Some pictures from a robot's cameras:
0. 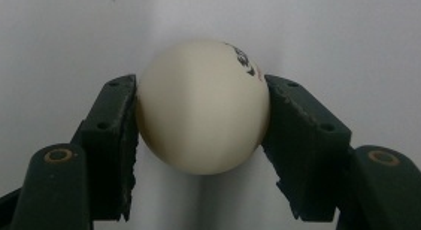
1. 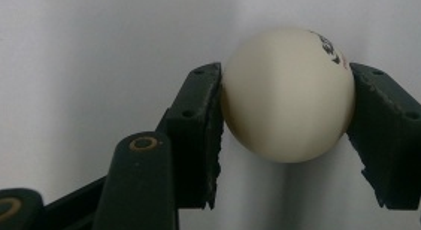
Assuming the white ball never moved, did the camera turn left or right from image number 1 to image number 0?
right

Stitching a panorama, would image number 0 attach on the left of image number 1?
no

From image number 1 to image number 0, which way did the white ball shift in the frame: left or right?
left

